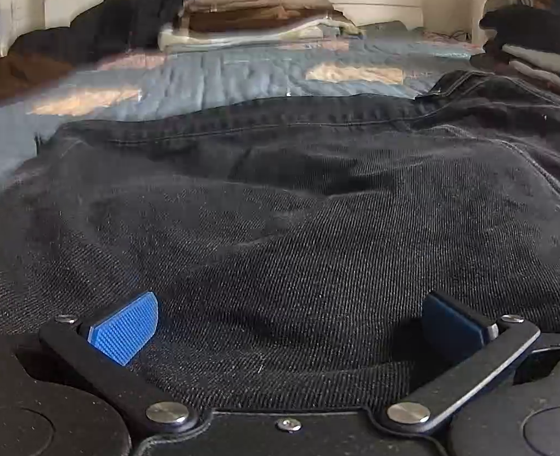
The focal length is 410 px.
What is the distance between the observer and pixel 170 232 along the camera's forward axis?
17.4 centimetres

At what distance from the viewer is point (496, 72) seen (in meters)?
0.749

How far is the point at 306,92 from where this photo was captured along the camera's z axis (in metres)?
0.616

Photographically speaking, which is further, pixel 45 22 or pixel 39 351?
pixel 45 22

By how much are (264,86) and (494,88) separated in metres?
0.413

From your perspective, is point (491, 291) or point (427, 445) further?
point (491, 291)

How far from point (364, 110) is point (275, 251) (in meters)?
0.228

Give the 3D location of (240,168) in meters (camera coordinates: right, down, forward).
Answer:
(-0.025, -0.038, 0.263)

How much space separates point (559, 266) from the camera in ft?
0.462

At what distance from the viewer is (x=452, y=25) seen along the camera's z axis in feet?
5.646

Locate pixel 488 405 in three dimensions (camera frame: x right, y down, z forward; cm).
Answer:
(3.6, 3.2, 6.1)

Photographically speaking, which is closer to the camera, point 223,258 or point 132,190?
point 223,258

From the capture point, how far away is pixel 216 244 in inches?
6.67

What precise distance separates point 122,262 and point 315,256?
0.074 metres

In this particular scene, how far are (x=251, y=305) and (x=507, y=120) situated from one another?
28.8 centimetres

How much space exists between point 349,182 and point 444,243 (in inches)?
2.60

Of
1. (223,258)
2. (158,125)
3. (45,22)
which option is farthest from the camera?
(45,22)

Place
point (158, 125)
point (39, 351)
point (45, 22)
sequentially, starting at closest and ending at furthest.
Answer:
point (39, 351)
point (158, 125)
point (45, 22)

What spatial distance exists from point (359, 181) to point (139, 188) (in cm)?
11.2

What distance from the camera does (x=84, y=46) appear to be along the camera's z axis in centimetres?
109.8

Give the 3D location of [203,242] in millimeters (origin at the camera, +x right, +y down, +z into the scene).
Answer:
(-32, 6, 171)

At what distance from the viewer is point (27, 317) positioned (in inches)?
4.28

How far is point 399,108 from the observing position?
0.347 m
